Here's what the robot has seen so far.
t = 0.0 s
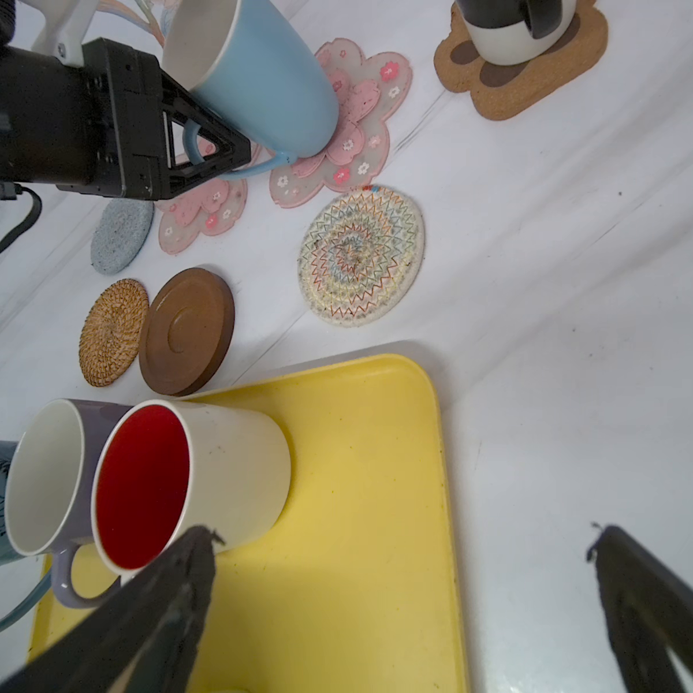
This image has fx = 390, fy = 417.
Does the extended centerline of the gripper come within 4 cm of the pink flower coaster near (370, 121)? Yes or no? No
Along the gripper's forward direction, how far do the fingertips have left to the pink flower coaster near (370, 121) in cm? 29.3 cm
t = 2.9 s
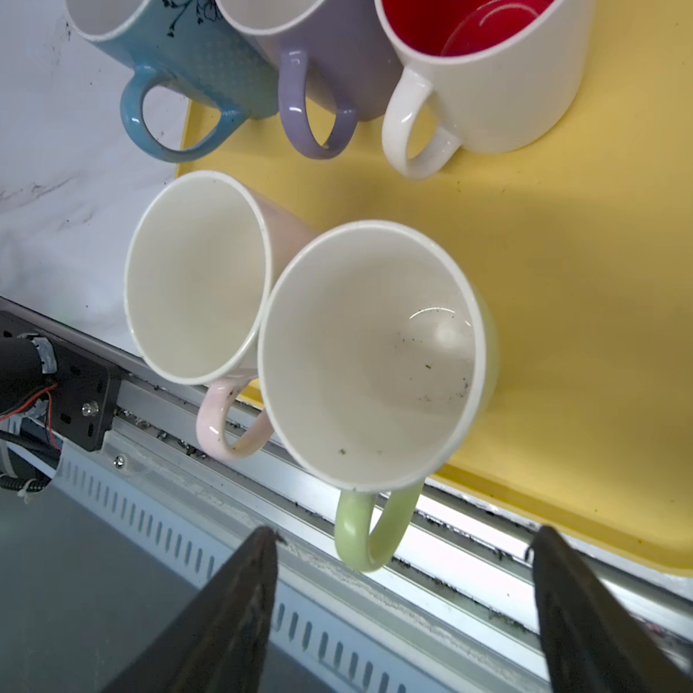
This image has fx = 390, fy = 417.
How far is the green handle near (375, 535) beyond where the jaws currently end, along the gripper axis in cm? 3.6 cm
